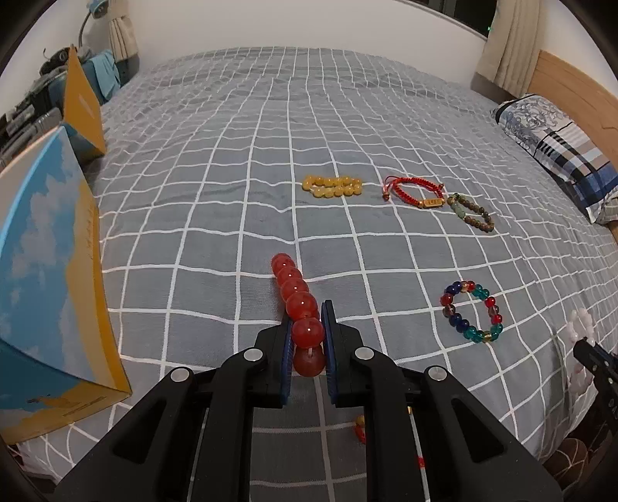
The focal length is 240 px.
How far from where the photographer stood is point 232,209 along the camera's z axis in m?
0.20

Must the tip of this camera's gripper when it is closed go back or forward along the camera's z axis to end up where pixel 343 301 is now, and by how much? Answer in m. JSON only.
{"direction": "forward", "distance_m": 0.035}

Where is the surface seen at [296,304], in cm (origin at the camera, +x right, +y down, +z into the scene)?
(-0.5, 2.2, 10.3)

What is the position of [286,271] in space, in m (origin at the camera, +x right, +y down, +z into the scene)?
(-0.012, 0.010, 0.131)

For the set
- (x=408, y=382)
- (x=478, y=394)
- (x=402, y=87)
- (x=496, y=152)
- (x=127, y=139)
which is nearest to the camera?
(x=408, y=382)

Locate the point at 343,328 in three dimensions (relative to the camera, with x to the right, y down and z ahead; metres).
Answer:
(0.014, 0.030, 0.091)

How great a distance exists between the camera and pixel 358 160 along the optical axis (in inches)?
10.61

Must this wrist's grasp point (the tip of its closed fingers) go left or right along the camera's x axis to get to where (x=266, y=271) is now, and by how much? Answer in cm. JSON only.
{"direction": "left", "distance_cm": 3.0}

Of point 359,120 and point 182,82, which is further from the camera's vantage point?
point 182,82

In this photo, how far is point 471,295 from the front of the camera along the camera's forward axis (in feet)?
0.57

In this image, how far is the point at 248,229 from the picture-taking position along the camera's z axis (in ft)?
0.63

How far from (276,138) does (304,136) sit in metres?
0.04

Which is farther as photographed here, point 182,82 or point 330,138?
point 182,82

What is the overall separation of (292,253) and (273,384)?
0.13 metres

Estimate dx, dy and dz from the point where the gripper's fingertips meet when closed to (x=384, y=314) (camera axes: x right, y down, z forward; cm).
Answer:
(5.5, 0.9, 3.0)

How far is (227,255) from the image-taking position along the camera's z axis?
17.5cm

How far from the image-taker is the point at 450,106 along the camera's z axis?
0.64 meters

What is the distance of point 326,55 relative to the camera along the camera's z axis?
0.70 meters

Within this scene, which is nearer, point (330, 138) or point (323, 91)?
point (330, 138)

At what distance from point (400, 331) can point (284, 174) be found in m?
0.19

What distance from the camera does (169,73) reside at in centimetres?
59.2

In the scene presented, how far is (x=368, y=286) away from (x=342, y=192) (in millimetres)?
103

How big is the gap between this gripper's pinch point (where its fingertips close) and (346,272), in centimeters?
6.1

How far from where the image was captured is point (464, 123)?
545 mm

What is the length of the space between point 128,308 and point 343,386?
0.16 m

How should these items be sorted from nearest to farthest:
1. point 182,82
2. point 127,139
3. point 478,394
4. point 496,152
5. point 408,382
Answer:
point 408,382, point 478,394, point 127,139, point 496,152, point 182,82

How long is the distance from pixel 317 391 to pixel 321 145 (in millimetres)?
279
